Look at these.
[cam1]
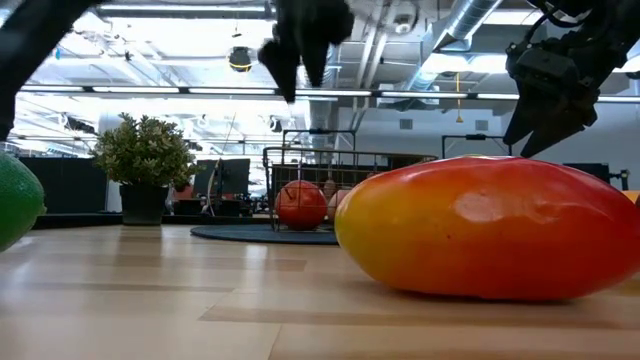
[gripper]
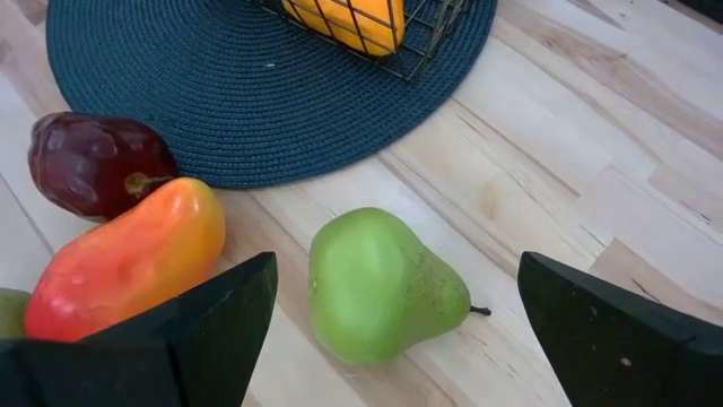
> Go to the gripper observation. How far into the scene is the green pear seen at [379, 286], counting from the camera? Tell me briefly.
Estimated at 15.8 cm.
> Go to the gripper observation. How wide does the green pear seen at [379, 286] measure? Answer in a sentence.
My estimate is 6.7 cm.
